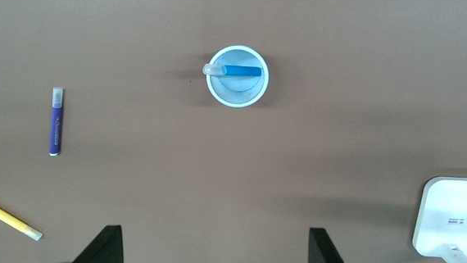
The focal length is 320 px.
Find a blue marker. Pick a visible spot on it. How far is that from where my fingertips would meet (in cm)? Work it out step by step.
Where the fingertips would meet: at (218, 235), depth ≈ 16.4 cm
Blue marker: at (54, 151), depth ≈ 59.4 cm
Ahead = object depth - fingertip depth = 59.4 - 16.4 = 43.0 cm
Right of the fingertips ≈ -33.8 cm
Down from the fingertips ≈ -0.1 cm
Straight-line distance = sqrt(ahead^2 + right^2 + down^2) = sqrt(43.0^2 + (-33.8)^2 + (-0.1)^2) = 54.7 cm
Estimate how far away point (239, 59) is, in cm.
53.7
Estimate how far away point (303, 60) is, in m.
0.549
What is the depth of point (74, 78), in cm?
56.8
